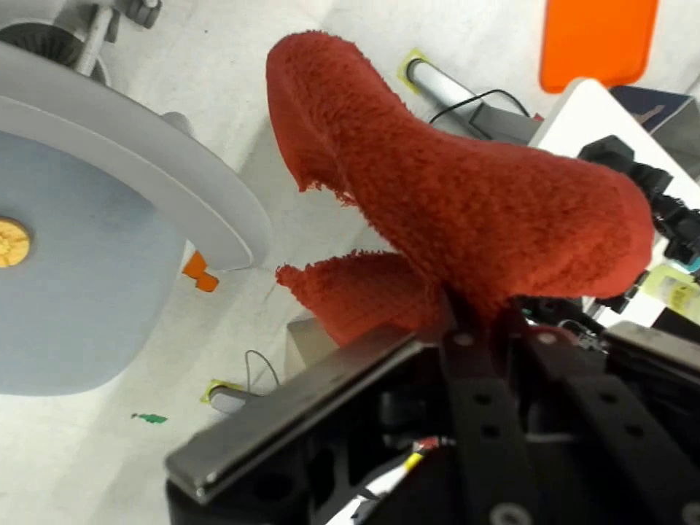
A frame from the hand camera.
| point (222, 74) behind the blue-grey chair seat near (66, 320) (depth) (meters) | 0.33 |
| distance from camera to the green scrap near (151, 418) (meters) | 1.53 |
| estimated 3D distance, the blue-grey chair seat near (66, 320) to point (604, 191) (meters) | 0.91 |
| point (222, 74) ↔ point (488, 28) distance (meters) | 0.68 |
